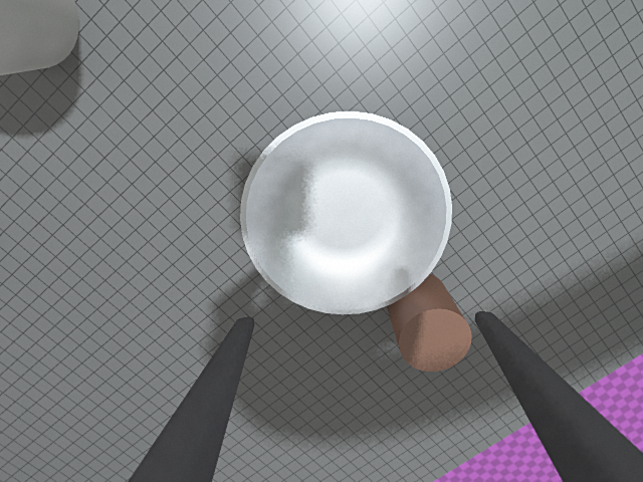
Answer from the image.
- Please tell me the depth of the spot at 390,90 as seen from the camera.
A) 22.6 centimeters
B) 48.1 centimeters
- A
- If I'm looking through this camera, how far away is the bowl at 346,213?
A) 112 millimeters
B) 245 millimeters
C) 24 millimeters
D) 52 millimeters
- B
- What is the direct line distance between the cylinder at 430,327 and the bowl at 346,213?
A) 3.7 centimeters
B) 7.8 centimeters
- B
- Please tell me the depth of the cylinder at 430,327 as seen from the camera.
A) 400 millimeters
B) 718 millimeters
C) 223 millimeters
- C
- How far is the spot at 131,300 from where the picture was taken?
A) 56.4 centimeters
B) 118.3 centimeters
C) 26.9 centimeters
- C
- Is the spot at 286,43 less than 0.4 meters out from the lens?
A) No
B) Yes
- B
